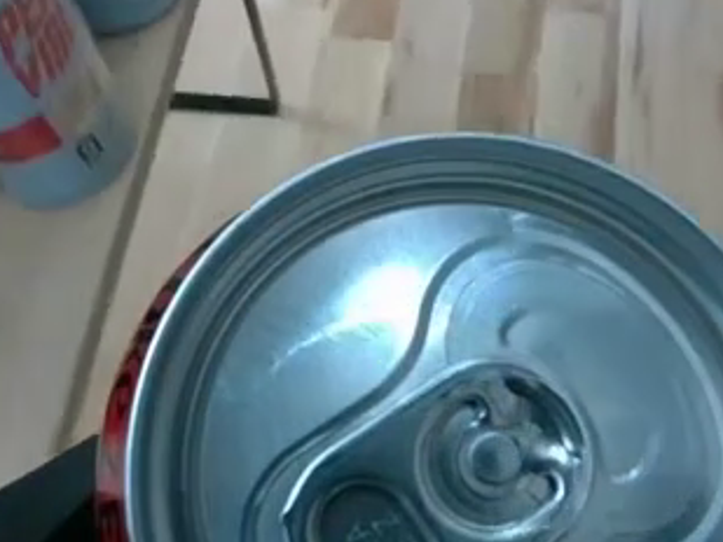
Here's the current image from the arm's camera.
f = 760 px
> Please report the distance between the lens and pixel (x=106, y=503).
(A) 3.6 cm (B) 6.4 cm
(B) 6.4 cm
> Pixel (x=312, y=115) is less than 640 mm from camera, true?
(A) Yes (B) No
(A) Yes
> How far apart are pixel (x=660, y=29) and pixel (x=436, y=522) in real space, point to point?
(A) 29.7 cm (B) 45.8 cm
(B) 45.8 cm
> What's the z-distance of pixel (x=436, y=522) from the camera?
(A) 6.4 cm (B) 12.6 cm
(A) 6.4 cm
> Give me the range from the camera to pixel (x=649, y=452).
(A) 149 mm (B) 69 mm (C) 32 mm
(B) 69 mm
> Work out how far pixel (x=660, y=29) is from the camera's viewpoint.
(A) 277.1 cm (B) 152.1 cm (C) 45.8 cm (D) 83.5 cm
(C) 45.8 cm
